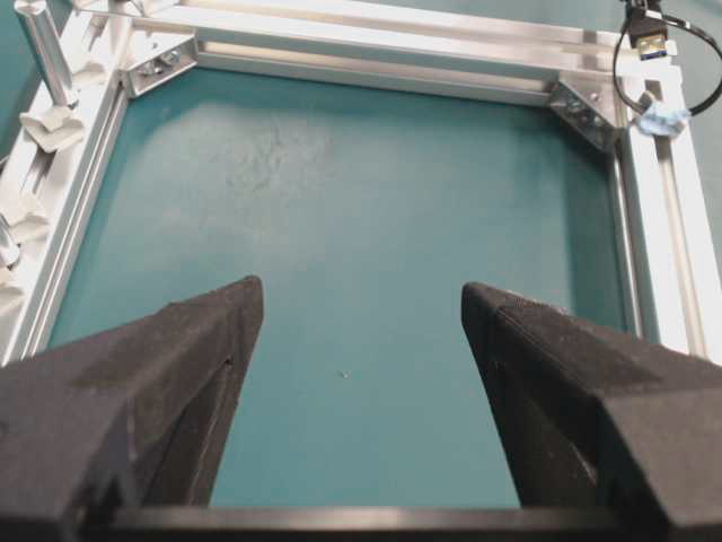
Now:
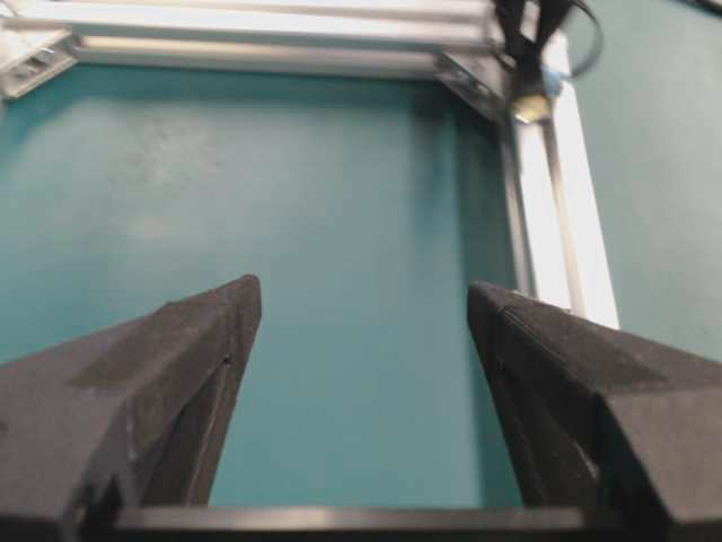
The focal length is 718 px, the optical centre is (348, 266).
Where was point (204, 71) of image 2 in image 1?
[318, 82]
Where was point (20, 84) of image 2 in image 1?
[144, 82]
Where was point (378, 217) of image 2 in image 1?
[487, 239]
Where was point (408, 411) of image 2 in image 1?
hidden
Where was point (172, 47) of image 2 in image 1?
[290, 57]
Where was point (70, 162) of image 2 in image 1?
[187, 163]
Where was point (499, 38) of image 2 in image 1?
[619, 69]
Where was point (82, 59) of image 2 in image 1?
[201, 62]
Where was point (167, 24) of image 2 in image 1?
[290, 34]
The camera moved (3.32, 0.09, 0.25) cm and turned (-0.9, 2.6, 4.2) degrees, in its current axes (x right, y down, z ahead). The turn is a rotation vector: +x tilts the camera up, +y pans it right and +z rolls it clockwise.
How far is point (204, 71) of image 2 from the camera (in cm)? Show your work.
In image 1: (318, 82)
Lens distortion: small
With the camera's turn undone = (318, 82) rotated by (0.9, -2.6, -4.2) degrees = (271, 73)
Shift in x = 271 − 204 = 67 px
Pixels from centre = 271 − 348 = -77 px
Depth = (focal length × move right − pixels from centre × move ahead) / shift = (718 × 3.32 − (-77) × 0.25) / 67 = (2383.76 − (-19.25)) / 67 = 2403.01 / 67 = 35.9 cm
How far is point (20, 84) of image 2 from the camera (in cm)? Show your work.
In image 1: (144, 82)
Lens distortion: small
With the camera's turn undone = (144, 82) rotated by (0.9, -2.6, -4.2) degrees = (94, 84)
Shift in x = 94 − 20 = 74 px
Pixels from centre = 94 − 348 = -254 px
Depth = (focal length × move right − pixels from centre × move ahead) / shift = (718 × 3.32 − (-254) × 0.25) / 74 = (2383.76 − (-63.5)) / 74 = 2447.26 / 74 = 33.1 cm
